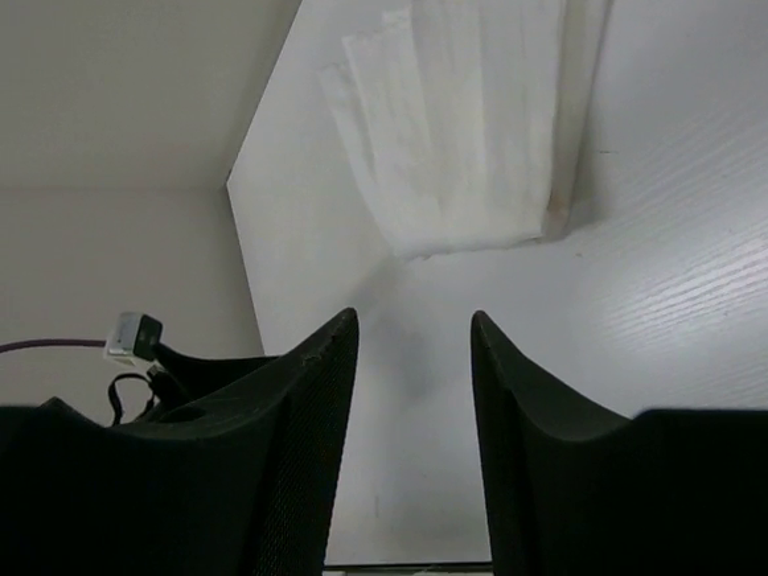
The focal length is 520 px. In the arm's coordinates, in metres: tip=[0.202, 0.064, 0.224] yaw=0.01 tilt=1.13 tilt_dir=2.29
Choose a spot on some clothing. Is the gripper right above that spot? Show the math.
Clothing: pixel (468, 114)
Spot straight below the gripper: (749, 266)
Error right in the picture ≈ -0.213 m
Error up in the picture ≈ 0.103 m
Picture right, in the arm's axes = (cos(yaw), sin(yaw)) = (cos(0.01), sin(0.01)) = (1.000, 0.010)
Picture up, in the arm's axes = (-sin(yaw), cos(yaw)) = (-0.010, 1.000)
Move = error right · picture right + error up · picture up = -0.213 · (1.000, 0.010) + 0.103 · (-0.010, 1.000) = (-0.214, 0.101) m
Target = tip + move = (0.202, 0.064) + (-0.214, 0.101) = (-0.012, 0.165) m
Distance to move = √((-0.214)² + 0.101²) = 0.237 m
Lined up (within 0.02 m)? 0.237 ≥ 0.02, so no
